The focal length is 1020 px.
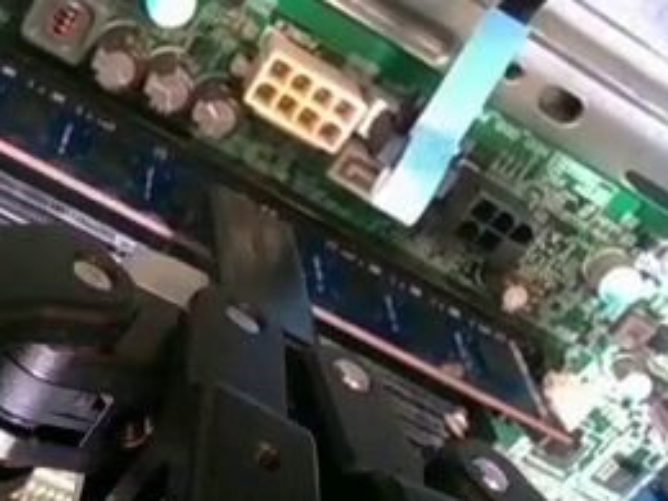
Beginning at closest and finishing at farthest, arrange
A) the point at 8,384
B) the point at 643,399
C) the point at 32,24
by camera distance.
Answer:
1. the point at 8,384
2. the point at 32,24
3. the point at 643,399

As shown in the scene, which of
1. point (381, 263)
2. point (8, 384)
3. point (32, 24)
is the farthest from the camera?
point (381, 263)

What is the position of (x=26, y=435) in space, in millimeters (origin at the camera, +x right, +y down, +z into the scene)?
(-32, 20, 104)

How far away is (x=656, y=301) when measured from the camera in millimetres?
203

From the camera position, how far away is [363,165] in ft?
0.577

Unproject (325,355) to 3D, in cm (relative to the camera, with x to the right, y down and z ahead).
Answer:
(-0.1, 1.3, 12.7)

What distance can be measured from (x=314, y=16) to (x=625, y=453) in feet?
0.374

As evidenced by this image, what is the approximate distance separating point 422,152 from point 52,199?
64mm

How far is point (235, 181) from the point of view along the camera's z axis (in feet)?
0.582

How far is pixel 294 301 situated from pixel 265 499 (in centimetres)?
5.5

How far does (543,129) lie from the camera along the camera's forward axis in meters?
0.191

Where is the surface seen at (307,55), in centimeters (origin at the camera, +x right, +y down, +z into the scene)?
(-0.5, -3.2, 16.7)

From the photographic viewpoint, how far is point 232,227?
0.151 m

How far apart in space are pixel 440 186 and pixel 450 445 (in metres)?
0.064

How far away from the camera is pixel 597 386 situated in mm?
210

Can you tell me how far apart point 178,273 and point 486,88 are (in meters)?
0.059

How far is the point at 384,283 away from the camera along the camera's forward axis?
0.594 feet

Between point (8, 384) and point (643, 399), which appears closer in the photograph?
point (8, 384)

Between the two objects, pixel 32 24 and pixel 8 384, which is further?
pixel 32 24

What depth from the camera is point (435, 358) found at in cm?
17.5

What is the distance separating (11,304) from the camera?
97mm

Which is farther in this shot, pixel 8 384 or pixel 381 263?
pixel 381 263
